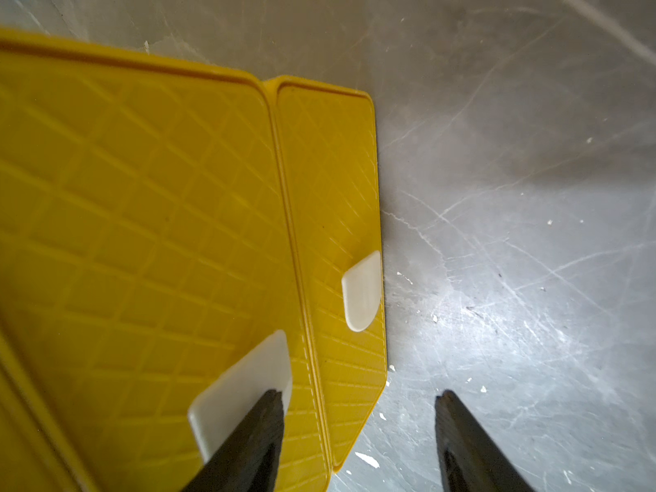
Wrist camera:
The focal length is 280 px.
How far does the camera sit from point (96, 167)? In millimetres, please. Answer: around 66 millimetres
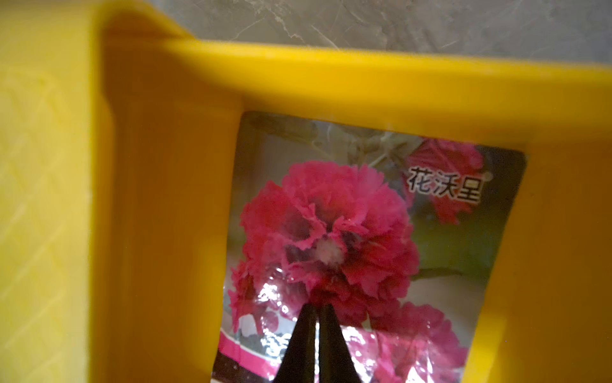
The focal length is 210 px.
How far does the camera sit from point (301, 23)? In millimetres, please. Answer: around 244 millimetres
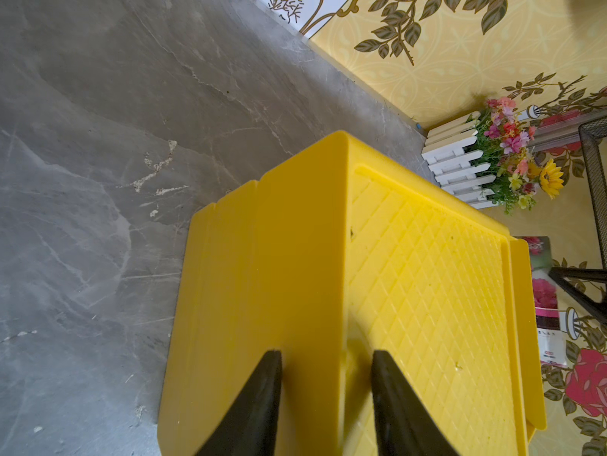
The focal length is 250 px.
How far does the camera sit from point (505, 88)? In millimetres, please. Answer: around 466 millimetres
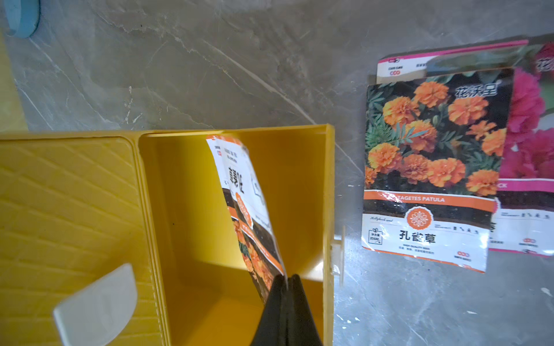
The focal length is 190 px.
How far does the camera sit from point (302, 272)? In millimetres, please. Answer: around 192 millimetres
